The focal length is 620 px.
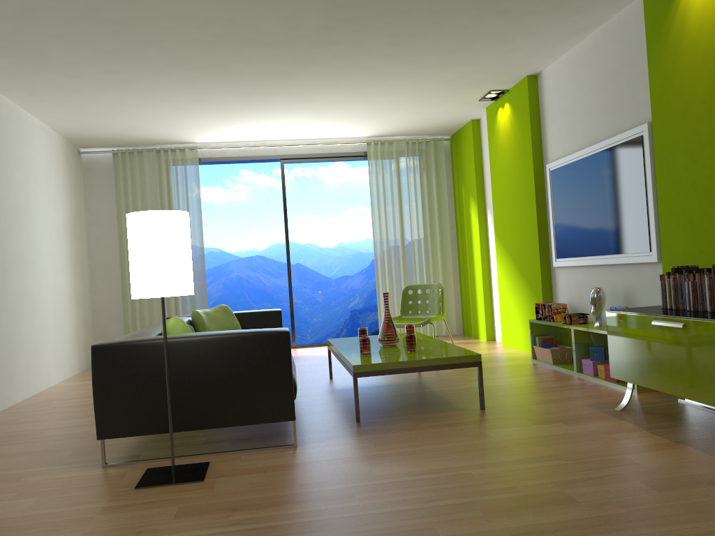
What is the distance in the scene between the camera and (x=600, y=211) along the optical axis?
4774 millimetres

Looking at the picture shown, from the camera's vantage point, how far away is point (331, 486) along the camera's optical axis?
2.64 m

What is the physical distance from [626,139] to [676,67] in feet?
2.45

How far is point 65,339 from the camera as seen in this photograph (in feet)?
21.4

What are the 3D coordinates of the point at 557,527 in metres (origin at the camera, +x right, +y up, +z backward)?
(0.67, -0.87, -2.07)

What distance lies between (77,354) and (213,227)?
706cm

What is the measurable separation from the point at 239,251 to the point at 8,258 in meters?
8.63

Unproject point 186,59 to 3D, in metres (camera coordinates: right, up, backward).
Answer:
(-1.32, 1.61, -4.78)

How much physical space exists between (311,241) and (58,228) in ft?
25.9

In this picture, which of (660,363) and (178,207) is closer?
(660,363)

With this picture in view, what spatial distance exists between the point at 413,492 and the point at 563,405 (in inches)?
66.8

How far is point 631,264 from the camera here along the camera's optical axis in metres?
4.47

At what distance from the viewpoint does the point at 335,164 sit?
559 inches

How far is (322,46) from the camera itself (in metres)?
4.69

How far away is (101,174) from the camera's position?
760cm

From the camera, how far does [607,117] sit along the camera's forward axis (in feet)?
15.3

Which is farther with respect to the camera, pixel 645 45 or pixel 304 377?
pixel 304 377

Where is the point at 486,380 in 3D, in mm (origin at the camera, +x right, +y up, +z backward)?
(1002, -877, -4815)

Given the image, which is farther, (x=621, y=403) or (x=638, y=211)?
(x=638, y=211)

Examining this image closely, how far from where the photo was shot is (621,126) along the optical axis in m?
4.48

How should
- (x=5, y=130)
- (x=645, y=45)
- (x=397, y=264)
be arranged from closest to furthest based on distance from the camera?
1. (x=645, y=45)
2. (x=5, y=130)
3. (x=397, y=264)

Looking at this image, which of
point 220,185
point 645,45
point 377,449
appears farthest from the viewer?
point 220,185

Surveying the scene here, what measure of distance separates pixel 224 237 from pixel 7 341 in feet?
28.7
